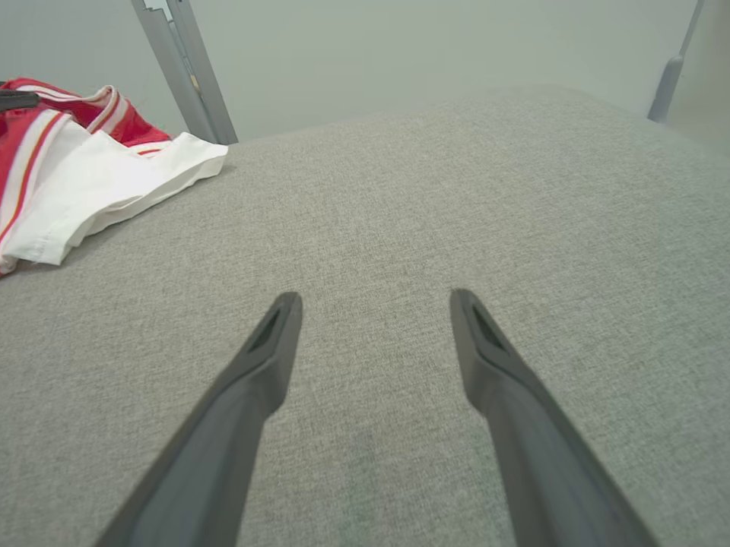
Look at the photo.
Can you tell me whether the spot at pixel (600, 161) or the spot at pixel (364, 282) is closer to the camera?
The spot at pixel (364, 282).
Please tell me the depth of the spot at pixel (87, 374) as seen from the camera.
About 18.1cm.
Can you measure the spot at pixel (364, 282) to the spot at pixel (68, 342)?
About 16.3cm.
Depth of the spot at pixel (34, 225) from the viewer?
About 24.7cm.
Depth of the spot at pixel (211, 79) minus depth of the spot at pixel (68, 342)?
About 41.6cm.
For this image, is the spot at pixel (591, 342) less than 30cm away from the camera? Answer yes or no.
Yes.
